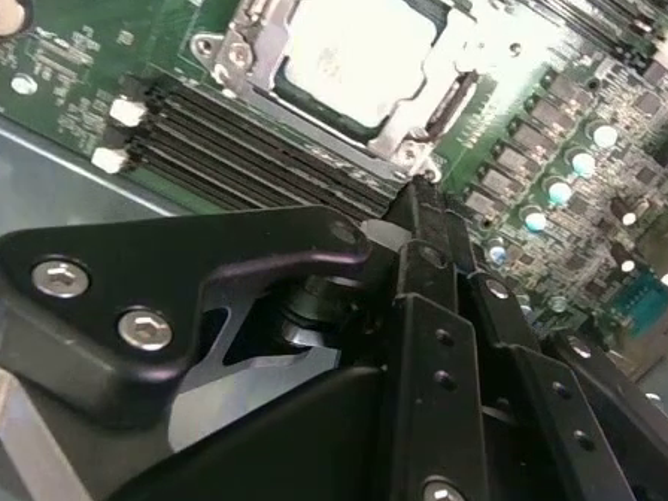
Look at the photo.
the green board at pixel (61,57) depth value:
21.9cm
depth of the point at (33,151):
23.0cm
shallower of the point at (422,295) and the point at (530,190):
the point at (422,295)
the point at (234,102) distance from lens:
22.1cm
